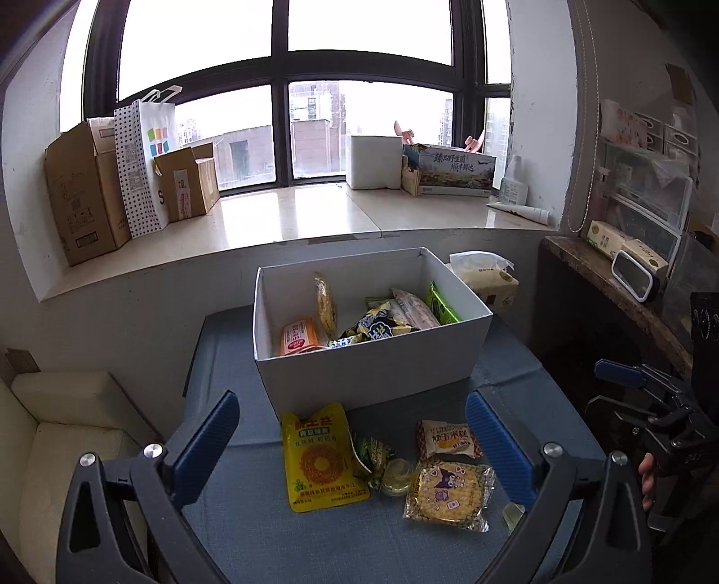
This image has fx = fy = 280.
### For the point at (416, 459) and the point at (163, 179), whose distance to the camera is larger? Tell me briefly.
The more distant is the point at (163, 179).

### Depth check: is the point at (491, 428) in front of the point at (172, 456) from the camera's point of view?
nope

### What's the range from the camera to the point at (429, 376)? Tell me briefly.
Roughly 35 cm.

